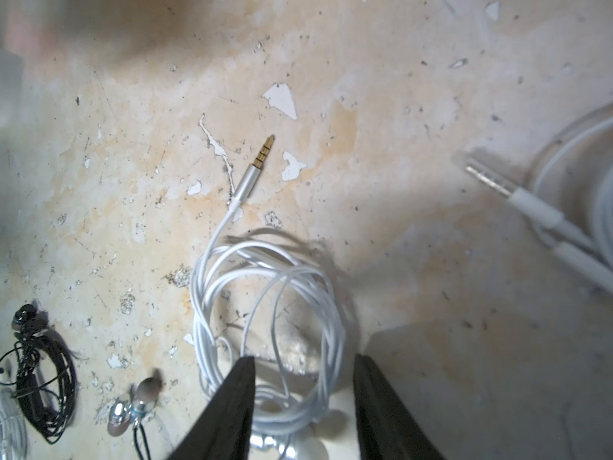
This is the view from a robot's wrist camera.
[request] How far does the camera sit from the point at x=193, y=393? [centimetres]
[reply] About 13.9 centimetres.
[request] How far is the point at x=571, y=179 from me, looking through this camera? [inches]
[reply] Its depth is about 3.0 inches.
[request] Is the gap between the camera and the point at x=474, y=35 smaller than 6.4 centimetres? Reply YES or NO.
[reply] NO
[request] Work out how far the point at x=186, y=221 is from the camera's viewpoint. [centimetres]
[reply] 13.9 centimetres from the camera.
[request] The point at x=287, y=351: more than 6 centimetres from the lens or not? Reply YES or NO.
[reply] YES
